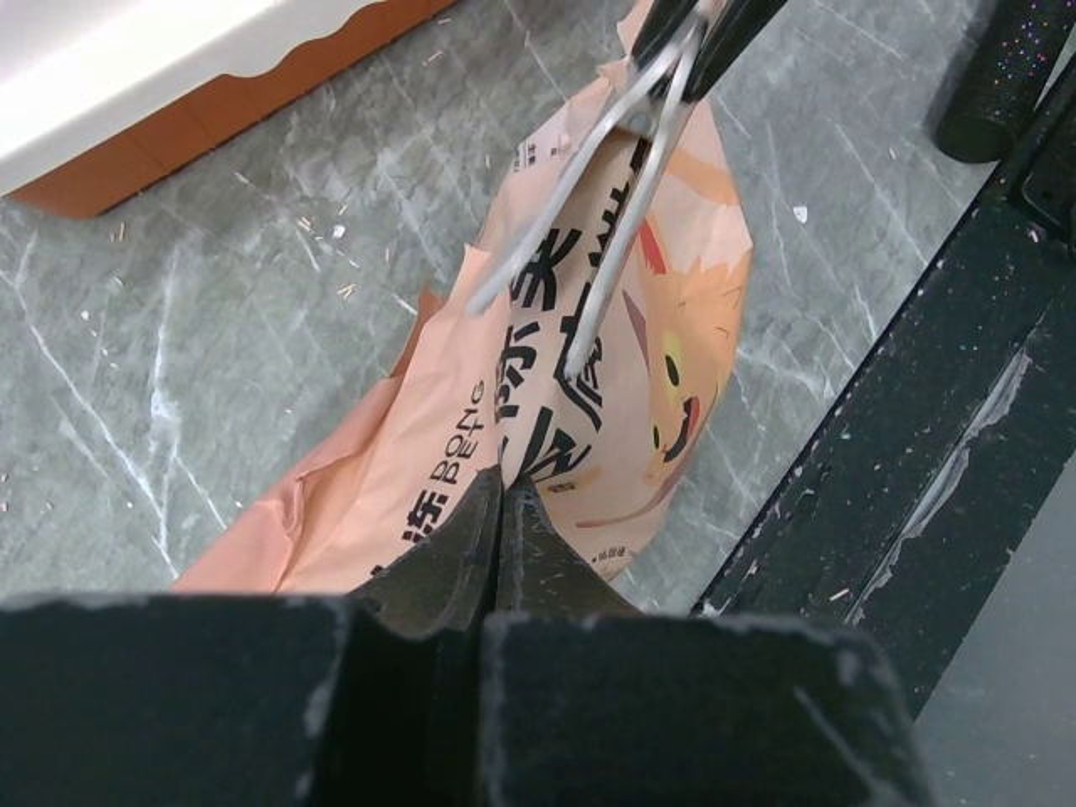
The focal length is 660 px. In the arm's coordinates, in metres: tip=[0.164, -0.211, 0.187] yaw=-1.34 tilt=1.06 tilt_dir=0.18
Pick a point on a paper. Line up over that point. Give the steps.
Paper: pixel (555, 406)
Where the gripper would land: (492, 508)
Gap right in the image ≈ 0.009 m
Gap up in the image ≈ 0.016 m
Image right, in the arm's axes = (cos(yaw), sin(yaw)) = (cos(-1.34), sin(-1.34)) = (0.229, -0.973)
Image up, in the arm's axes = (-sin(yaw), cos(yaw)) = (0.973, 0.229)
Move = gap right * image right + gap up * image up = 0.009 * (0.229, -0.973) + 0.016 * (0.973, 0.229) = (0.018, -0.005) m
Goal = tip + move = (0.164, -0.211) + (0.018, -0.005) = (0.182, -0.216) m
Distance to move = sqrt(0.018^2 + (-0.005)^2) = 0.019 m
Lined up to begin with (within 0.02 m)? 0.019 < 0.02, so yes
